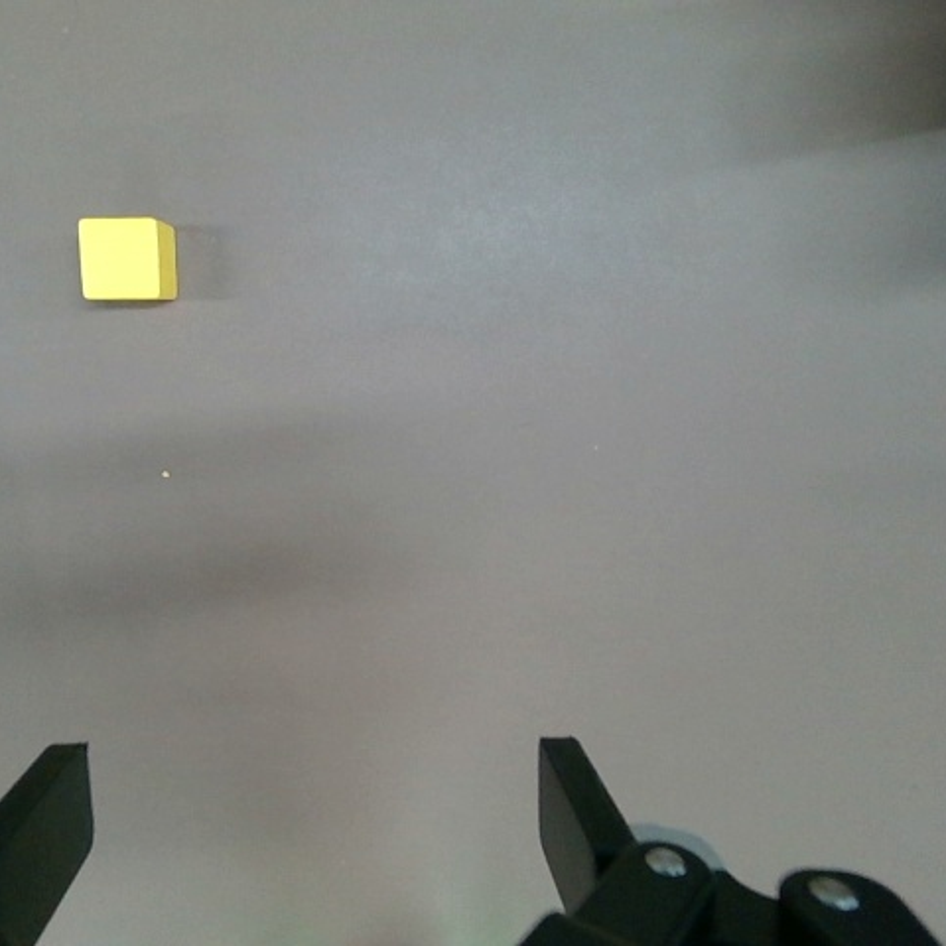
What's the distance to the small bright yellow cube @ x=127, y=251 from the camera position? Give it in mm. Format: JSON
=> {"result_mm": 474}
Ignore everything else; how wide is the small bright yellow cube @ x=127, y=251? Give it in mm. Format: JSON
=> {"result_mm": 57}
